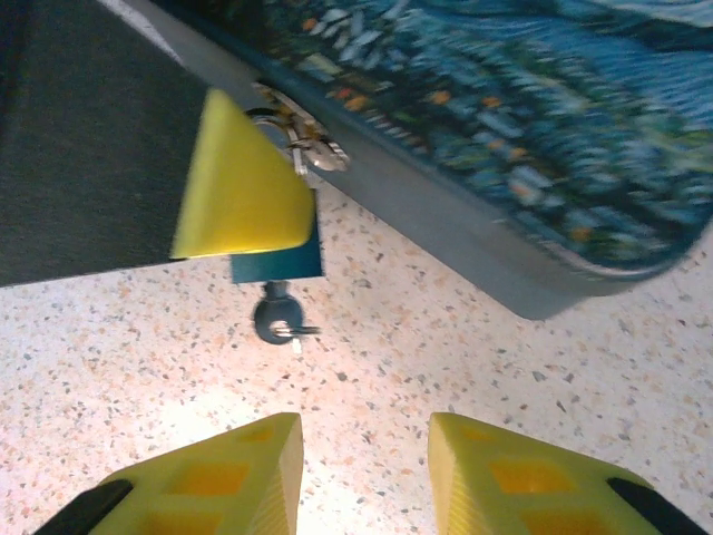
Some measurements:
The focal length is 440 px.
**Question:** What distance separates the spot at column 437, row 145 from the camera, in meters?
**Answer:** 0.093

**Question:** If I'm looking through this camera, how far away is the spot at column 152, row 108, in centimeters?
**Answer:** 8.2

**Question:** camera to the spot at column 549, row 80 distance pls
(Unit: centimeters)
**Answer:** 9.2

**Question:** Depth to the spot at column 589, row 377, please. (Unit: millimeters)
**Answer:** 148

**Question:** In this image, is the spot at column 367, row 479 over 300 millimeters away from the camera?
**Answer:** no

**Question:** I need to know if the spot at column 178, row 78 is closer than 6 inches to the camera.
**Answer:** yes

